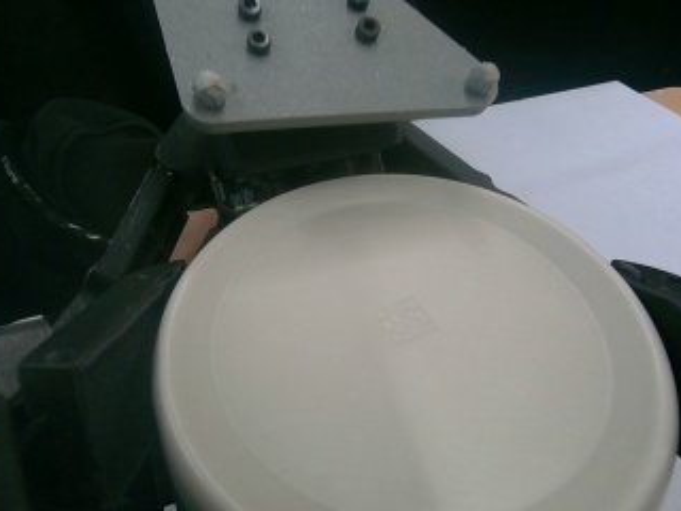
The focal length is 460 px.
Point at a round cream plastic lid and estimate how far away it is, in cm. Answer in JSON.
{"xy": [411, 360], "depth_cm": 7.0}
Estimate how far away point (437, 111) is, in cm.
9.3
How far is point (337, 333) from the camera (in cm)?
7.3
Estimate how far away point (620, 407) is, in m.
0.066
